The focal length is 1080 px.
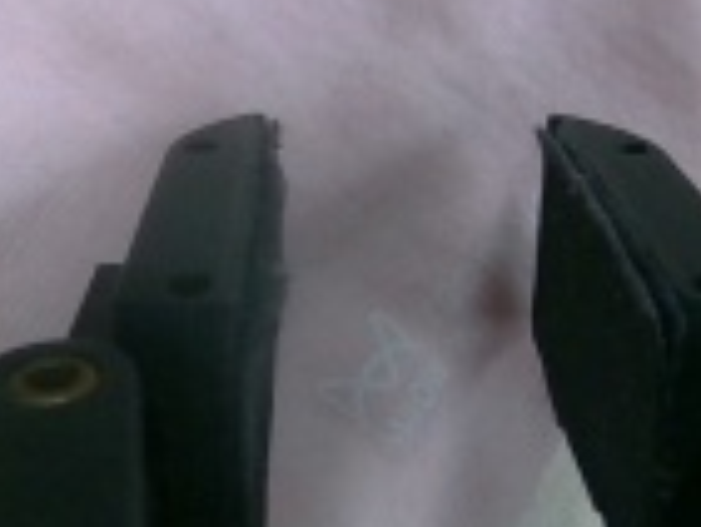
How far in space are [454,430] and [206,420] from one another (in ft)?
0.131

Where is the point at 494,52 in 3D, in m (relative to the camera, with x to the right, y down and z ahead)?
(0.015, -0.022, 0.113)

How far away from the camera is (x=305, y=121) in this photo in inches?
4.13

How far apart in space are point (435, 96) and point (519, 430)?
3.4 cm

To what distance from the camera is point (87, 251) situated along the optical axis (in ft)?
0.308

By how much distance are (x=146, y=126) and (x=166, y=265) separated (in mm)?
30

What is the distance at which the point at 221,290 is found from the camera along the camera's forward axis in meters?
0.071

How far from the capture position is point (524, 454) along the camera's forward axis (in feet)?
0.350

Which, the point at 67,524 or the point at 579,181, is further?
the point at 579,181

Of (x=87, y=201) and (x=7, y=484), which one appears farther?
(x=87, y=201)

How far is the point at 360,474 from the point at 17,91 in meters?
0.046

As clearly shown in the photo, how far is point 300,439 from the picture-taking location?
0.097 m

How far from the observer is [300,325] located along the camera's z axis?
100 millimetres

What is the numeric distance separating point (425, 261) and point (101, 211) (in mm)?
31

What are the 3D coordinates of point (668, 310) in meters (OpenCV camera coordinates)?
(0.020, 0.003, 0.071)

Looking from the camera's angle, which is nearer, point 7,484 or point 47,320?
point 7,484

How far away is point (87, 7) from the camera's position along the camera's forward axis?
0.327 feet

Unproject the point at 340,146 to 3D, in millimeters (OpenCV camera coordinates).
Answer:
(-1, -12, 106)

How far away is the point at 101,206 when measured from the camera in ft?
0.314

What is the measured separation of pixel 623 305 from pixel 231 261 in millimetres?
27

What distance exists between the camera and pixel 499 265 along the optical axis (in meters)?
0.108
